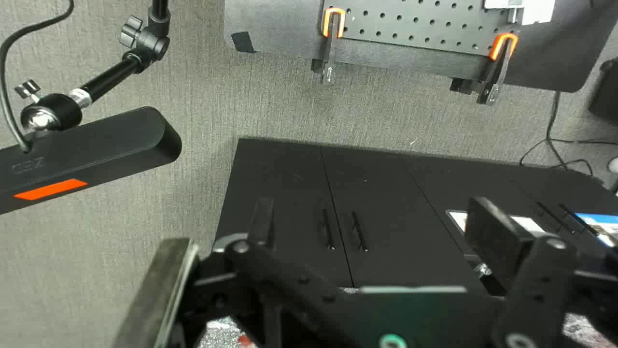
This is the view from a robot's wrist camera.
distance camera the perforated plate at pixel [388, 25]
about 561 mm

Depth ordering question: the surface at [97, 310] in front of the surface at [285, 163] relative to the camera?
no

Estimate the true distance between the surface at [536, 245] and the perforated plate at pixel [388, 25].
about 516 mm

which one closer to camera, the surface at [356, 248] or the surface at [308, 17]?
the surface at [308, 17]

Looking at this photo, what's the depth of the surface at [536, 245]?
about 118 mm

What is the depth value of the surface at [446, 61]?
about 585 mm

